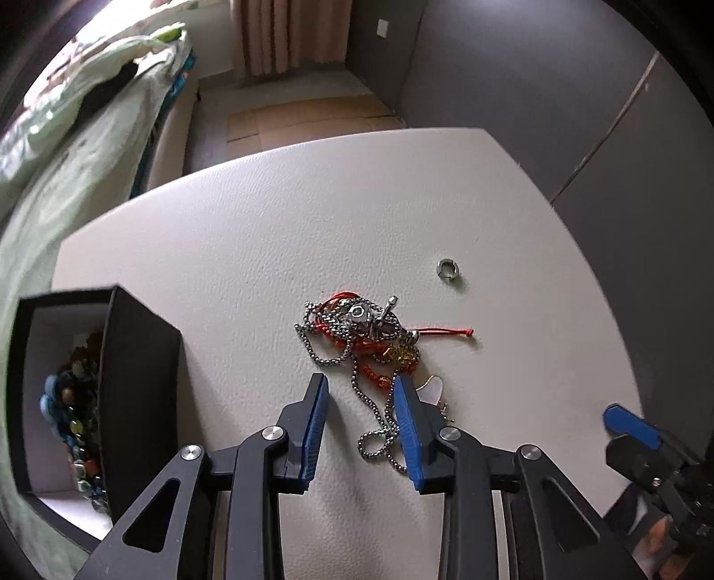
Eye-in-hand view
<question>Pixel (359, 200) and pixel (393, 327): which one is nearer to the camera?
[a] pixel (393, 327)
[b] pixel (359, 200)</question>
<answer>[a] pixel (393, 327)</answer>
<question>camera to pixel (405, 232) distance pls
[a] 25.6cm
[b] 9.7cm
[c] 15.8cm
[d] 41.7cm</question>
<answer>[c] 15.8cm</answer>
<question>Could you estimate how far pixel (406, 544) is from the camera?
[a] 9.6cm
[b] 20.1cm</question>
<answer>[a] 9.6cm</answer>
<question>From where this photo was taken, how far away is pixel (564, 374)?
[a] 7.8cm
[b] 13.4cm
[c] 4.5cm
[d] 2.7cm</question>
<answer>[b] 13.4cm</answer>
